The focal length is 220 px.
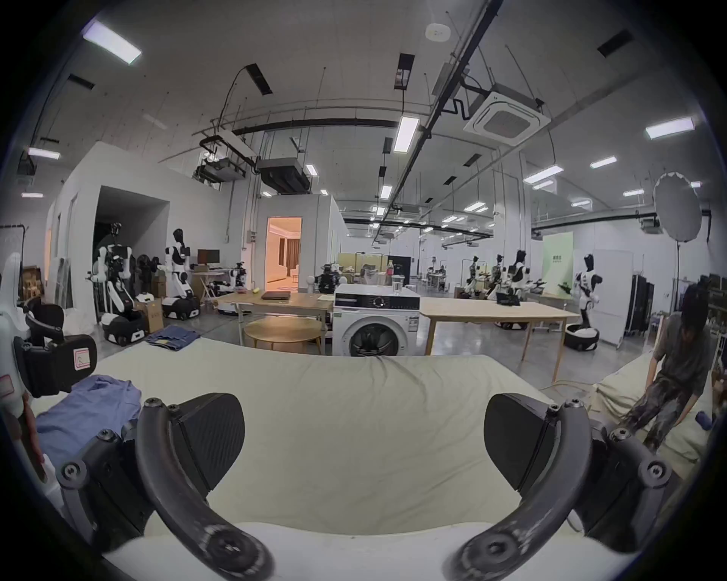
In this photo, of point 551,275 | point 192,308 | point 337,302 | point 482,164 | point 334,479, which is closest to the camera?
point 334,479

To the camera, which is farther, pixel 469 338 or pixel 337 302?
pixel 469 338

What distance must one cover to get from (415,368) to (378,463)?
0.56 metres

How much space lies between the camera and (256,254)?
19.640ft

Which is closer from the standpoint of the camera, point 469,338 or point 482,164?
point 469,338

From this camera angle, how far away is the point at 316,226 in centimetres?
608.2

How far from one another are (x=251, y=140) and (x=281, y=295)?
229.16 inches

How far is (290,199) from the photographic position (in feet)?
19.39

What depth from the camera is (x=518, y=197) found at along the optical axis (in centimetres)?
510.2

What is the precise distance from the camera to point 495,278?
4.70 meters

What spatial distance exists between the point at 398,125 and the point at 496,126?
159.6 centimetres

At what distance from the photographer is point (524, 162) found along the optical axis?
4.89 metres

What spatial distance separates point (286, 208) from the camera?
5.95m

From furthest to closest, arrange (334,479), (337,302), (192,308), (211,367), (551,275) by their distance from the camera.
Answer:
(551,275), (192,308), (337,302), (211,367), (334,479)

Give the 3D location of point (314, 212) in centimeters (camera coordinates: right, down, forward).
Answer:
(-144.7, -234.5, 602.5)

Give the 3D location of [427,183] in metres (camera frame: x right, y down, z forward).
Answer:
(2.484, -4.180, 7.496)

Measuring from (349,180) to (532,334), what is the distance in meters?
7.39

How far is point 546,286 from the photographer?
3637 millimetres

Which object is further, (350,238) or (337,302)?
(350,238)

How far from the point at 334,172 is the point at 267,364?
7.89 metres

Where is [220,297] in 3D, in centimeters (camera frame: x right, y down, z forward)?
(-116.8, 5.5, 151.1)

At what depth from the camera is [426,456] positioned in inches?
16.64

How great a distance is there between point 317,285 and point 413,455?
2.56 m
